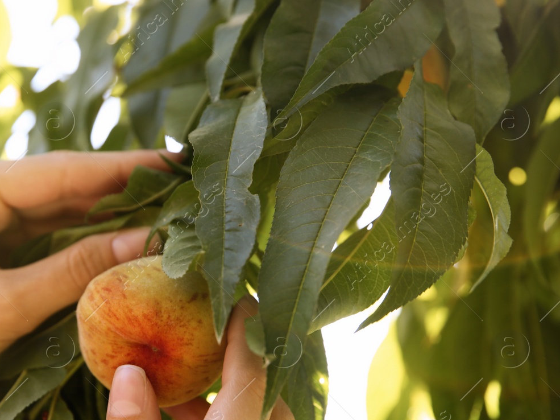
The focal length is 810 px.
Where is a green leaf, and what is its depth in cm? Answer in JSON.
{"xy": [320, 212], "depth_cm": 27.5}
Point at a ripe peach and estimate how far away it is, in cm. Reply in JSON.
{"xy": [150, 329], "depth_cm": 33.6}
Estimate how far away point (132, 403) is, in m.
0.327
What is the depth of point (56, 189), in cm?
46.8
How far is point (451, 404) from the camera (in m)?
0.496
